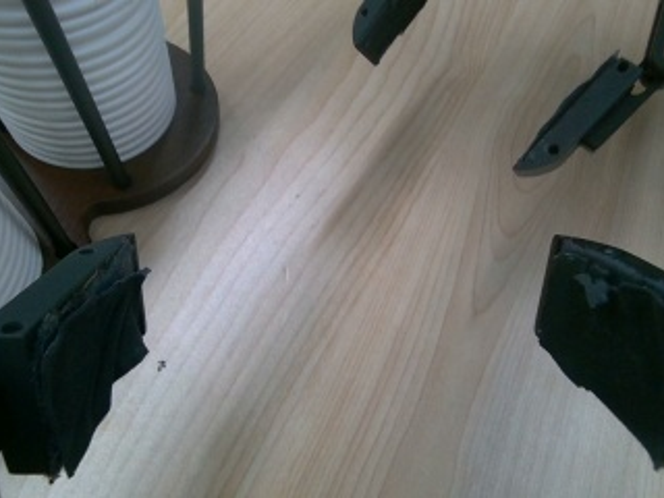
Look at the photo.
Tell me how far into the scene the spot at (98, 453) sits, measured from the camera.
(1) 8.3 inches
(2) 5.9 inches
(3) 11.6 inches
2
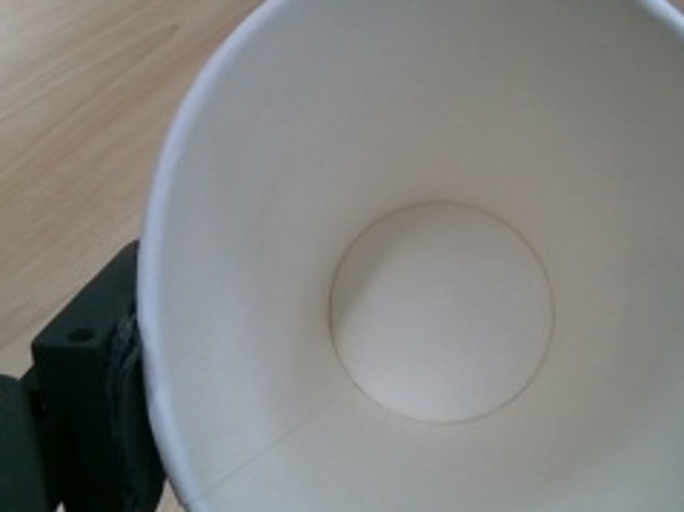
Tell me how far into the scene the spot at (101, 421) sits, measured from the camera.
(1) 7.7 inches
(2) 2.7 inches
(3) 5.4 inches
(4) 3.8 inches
2
